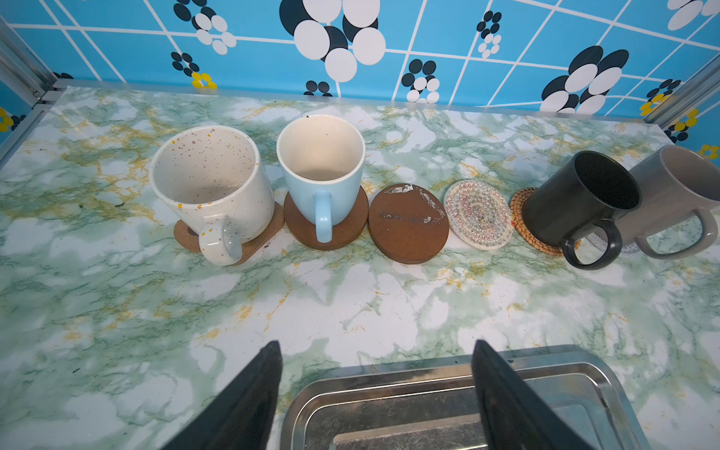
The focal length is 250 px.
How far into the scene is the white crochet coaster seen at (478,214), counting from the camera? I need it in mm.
~360 mm
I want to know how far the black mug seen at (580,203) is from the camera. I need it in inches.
~11.3 in
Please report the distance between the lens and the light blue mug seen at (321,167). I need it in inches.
~12.1 in
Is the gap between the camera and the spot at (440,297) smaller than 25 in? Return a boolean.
true
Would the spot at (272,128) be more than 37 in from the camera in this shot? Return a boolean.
false
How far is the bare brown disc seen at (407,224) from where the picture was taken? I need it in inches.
~13.0 in
